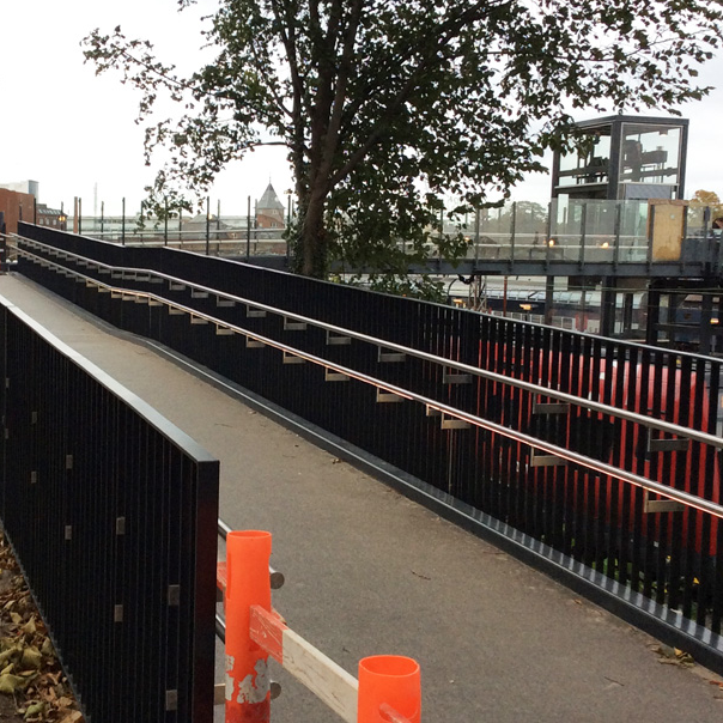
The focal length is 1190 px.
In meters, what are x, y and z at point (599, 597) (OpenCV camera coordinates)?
(1.23, 1.22, 6.17)

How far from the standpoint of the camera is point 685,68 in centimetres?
1610

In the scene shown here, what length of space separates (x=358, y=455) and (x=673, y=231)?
3120 cm

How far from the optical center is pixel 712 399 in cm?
624

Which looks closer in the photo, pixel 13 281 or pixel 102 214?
pixel 13 281

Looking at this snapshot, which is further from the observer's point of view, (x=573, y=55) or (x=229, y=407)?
(x=573, y=55)

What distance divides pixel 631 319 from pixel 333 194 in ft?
78.5

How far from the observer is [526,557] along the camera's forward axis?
6894 millimetres

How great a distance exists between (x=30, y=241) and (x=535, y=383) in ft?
68.0

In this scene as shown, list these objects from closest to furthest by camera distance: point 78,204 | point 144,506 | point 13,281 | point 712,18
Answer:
point 144,506
point 712,18
point 13,281
point 78,204

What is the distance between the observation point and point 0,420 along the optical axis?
7260 millimetres

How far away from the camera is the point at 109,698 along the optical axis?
14.2ft

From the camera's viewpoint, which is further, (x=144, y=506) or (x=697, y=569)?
(x=697, y=569)

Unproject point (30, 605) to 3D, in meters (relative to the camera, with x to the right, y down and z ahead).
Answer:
(-1.89, 1.39, 6.73)

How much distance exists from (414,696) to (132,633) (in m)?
1.97

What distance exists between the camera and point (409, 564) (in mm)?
6780

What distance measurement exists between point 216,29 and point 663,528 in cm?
1262

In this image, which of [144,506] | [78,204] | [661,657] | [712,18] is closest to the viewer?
[144,506]

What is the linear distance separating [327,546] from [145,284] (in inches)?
398

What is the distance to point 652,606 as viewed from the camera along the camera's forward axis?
589 centimetres

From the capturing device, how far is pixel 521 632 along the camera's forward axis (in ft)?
18.7

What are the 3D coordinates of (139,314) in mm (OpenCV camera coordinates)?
(-3070, -653, 16449)

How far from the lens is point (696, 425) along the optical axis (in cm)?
638
